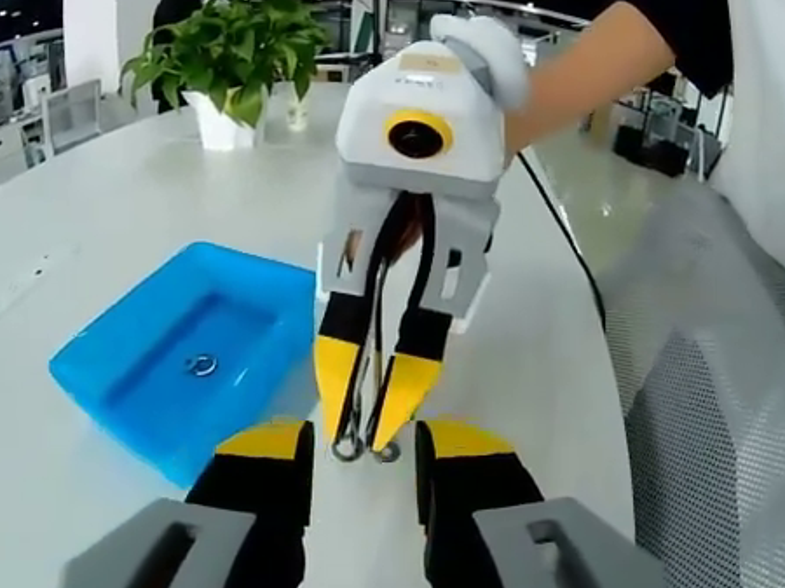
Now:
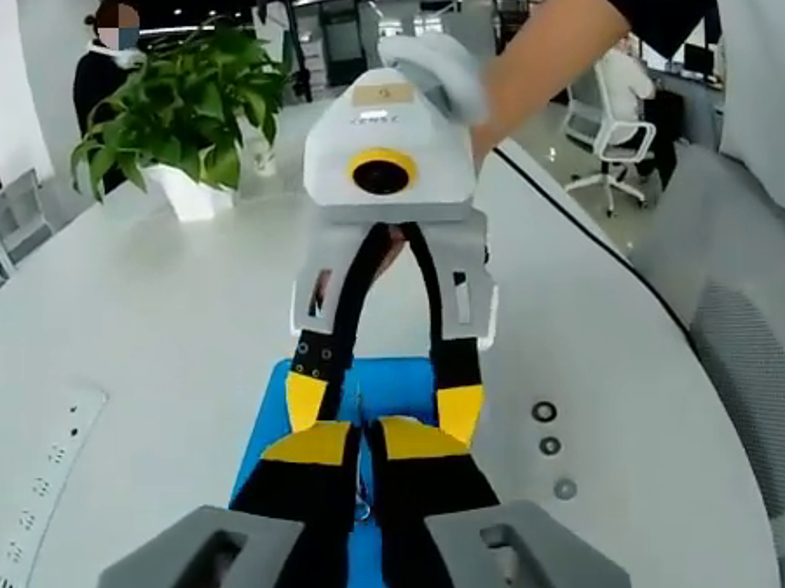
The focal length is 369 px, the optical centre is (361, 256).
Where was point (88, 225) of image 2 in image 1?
[124, 137]
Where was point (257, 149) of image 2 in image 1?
[291, 104]
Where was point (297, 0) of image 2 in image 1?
out of view
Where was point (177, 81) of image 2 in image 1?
[227, 23]
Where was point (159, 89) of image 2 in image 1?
[210, 27]
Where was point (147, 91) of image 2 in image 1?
[200, 25]
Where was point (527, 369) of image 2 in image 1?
hidden
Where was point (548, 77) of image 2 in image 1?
moved
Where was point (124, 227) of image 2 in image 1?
[157, 144]
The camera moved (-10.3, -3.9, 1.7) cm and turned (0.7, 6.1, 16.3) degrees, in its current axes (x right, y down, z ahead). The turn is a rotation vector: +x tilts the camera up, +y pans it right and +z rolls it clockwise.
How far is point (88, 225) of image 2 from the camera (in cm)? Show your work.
Same point in image 1: (124, 137)
Lens distortion: too large to triangulate
Depth ≈ 76.5 cm
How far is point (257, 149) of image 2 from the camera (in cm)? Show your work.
Same point in image 1: (291, 104)
Lens distortion: too large to triangulate
Depth ≈ 73.3 cm
